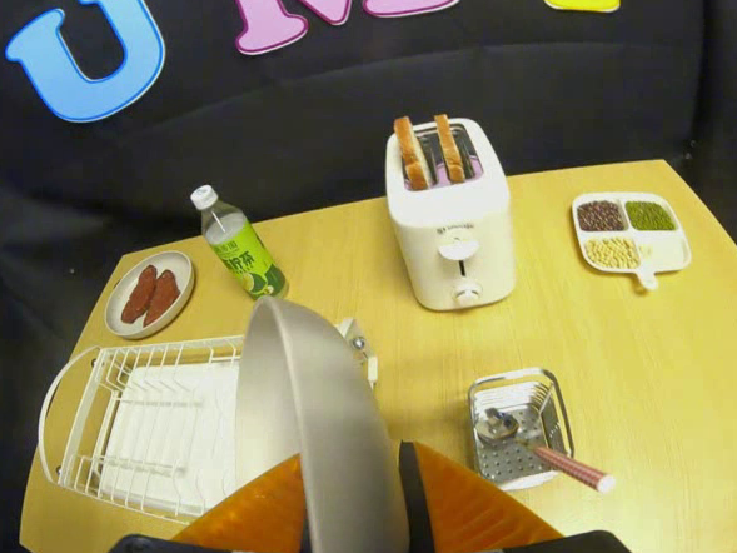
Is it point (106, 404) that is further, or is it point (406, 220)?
point (106, 404)

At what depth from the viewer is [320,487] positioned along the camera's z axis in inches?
3.50

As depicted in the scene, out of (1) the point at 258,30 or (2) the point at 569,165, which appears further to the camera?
(2) the point at 569,165

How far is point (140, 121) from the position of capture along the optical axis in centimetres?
59.6

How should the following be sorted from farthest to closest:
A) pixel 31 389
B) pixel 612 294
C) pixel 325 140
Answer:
pixel 31 389
pixel 325 140
pixel 612 294

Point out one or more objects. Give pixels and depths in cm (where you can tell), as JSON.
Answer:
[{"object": "green-labelled bottle", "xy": [239, 252], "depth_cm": 48.1}, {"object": "white wire dish rack", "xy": [132, 424]}, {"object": "grey plate", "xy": [324, 419]}, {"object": "small metal basket", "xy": [519, 424], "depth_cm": 32.4}, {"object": "white toaster", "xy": [452, 219], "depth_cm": 36.6}, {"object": "wooden table", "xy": [688, 380], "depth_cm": 31.5}]

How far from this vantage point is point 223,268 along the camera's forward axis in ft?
2.140

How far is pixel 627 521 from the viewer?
0.245 m

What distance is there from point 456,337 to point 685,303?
287 mm

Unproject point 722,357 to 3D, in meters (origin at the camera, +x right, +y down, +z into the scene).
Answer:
(0.387, 0.098, 0.313)

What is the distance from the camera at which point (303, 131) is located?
2.146ft

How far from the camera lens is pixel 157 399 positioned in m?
0.475

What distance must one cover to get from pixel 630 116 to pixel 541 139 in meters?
0.212

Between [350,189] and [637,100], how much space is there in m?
0.614

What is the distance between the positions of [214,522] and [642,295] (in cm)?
48.8

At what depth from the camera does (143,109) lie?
1.892 feet

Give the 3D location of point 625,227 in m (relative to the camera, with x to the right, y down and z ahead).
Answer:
(0.343, -0.078, 0.469)

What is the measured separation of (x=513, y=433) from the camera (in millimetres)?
319
